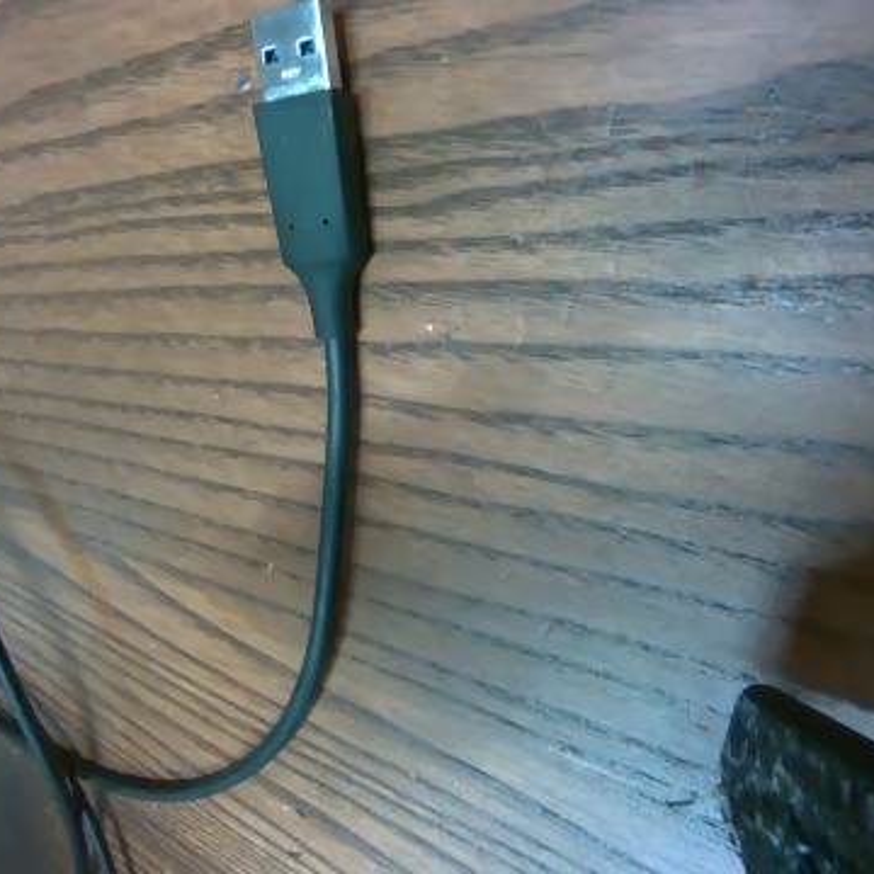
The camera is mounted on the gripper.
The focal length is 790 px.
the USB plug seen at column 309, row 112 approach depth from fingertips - 52 millimeters.
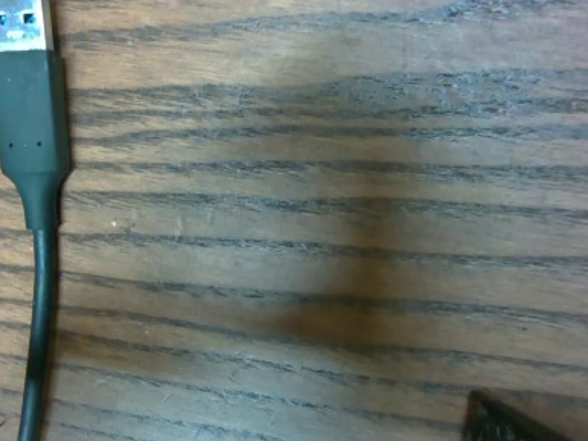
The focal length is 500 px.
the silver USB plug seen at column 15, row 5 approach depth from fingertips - 37 millimeters.
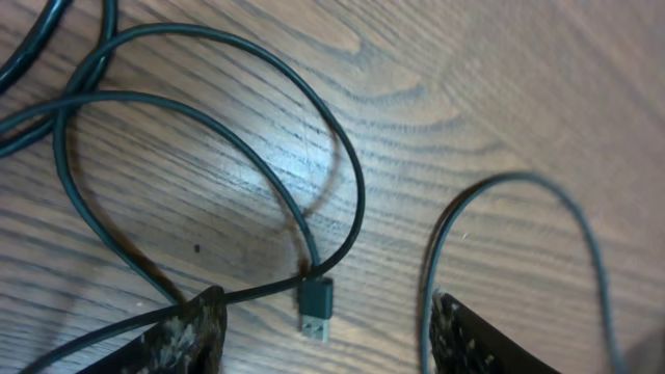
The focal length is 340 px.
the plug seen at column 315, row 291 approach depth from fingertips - 44 millimeters.
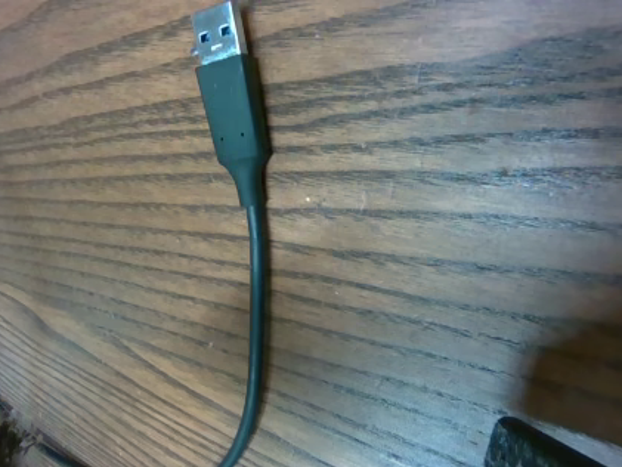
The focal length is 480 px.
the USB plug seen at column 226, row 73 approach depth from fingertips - 53 millimeters.
